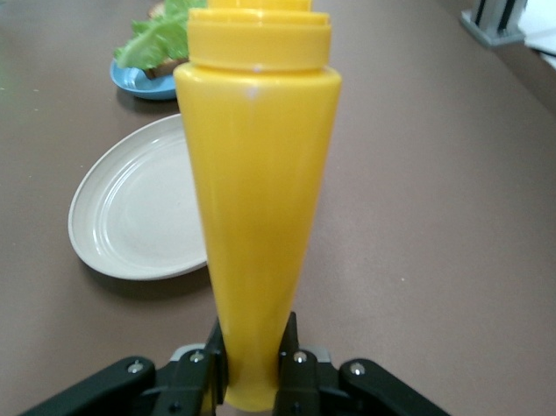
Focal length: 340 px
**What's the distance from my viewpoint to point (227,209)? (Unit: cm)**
9 cm

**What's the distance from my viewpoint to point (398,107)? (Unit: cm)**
36 cm

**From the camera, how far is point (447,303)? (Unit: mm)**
227 mm

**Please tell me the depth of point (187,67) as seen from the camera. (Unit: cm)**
8 cm

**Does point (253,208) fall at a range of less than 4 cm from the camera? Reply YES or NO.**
NO

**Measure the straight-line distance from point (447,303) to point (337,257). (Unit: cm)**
8 cm

